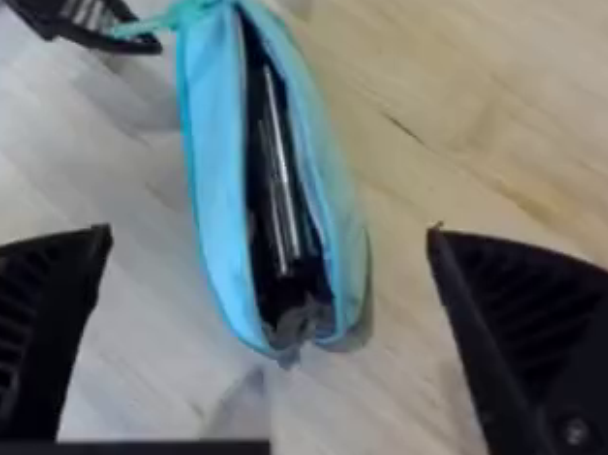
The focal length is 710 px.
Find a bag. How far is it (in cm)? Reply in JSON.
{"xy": [268, 111], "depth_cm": 38.6}
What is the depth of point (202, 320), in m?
0.416
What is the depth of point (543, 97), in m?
0.451
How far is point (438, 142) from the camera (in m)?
0.446
